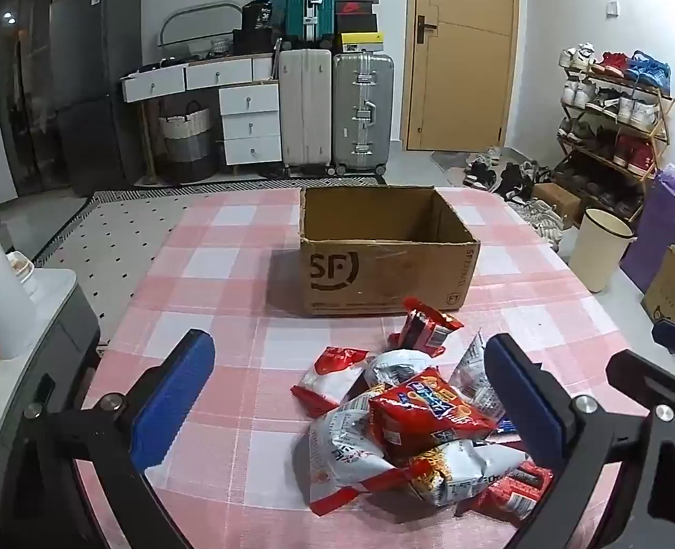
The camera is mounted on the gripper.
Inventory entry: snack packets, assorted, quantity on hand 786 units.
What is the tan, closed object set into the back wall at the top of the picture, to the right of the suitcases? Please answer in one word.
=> Door
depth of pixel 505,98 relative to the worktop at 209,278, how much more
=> 170 cm
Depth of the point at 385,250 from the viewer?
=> 34 cm
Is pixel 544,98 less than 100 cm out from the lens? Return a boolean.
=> false
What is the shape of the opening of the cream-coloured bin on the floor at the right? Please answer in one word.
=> Round
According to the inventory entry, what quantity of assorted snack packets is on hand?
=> The quantity on hand is 786 units.
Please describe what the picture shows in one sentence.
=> The picture shows a pile of packaged snacks and an open cardboard box on a pink and white checked tablecloth, with gripper jaws at both sides and suitcases, drawers and a shoe rack in the background.
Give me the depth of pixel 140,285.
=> 44 cm
